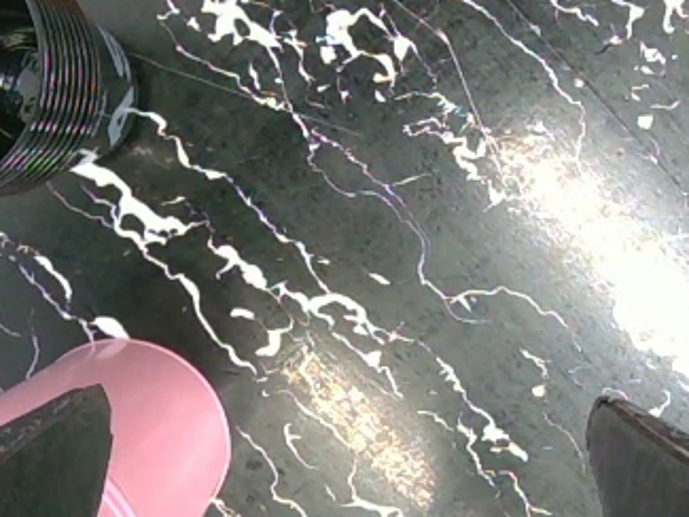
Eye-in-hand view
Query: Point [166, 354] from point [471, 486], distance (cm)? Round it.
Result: 17 centimeters
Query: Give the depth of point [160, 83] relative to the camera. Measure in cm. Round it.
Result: 40 centimeters
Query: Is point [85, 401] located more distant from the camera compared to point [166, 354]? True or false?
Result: false
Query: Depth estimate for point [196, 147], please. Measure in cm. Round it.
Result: 40 centimeters
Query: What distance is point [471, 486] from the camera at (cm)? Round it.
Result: 41 centimeters
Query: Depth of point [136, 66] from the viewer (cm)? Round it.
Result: 40 centimeters
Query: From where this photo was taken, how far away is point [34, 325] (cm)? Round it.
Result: 41 centimeters
